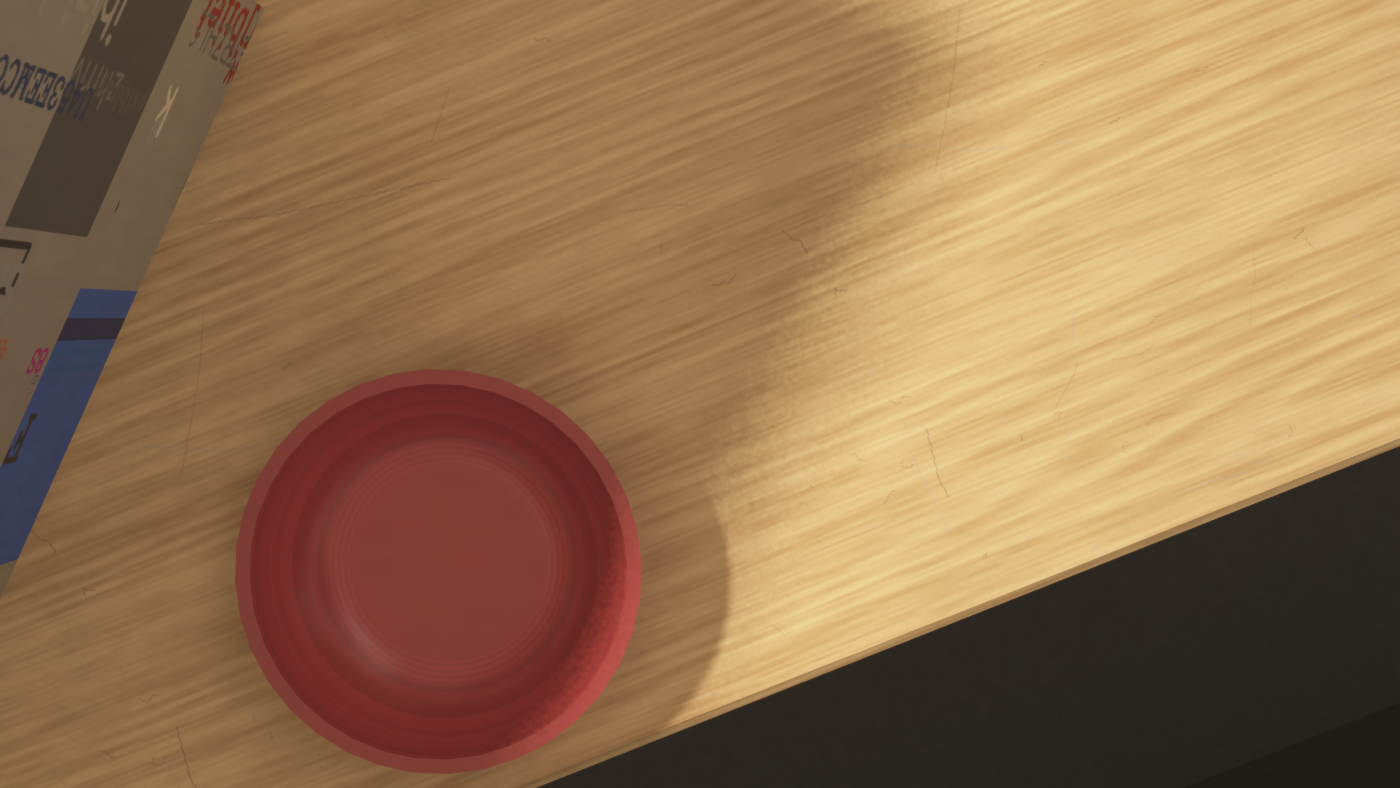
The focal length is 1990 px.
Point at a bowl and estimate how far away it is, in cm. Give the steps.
Pixel: (438, 571)
Opposite edges: (246, 635), (629, 507)
Apparent span = sqrt((629 - 246)**2 + (635 - 507)**2) = 404 px
Physical span ~ 8.3 cm
Depth = focal length * physical span / apparent span = 1990 * 8.3 / 404 = 40.9 cm
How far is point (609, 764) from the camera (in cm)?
104.3
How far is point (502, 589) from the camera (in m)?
0.42
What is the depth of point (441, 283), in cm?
42.4
